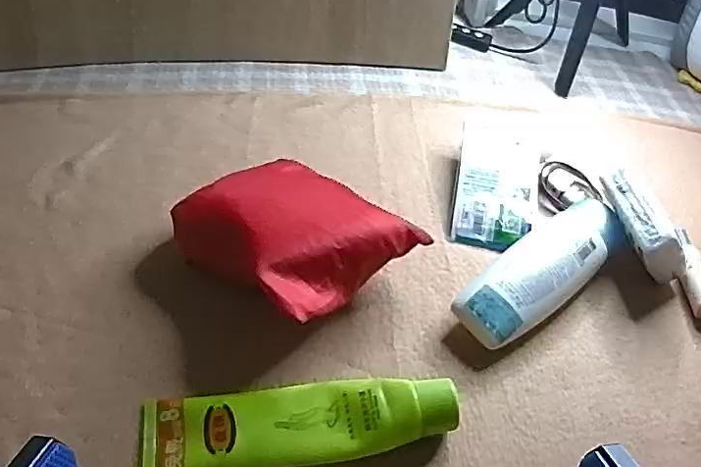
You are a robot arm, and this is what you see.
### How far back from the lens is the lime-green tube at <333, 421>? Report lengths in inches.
11.4in

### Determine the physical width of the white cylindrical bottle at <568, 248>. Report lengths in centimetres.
4.7cm

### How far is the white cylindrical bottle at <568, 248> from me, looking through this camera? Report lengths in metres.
0.354m

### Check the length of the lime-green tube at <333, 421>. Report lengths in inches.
6.3in

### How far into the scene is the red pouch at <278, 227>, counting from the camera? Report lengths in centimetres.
32.3cm

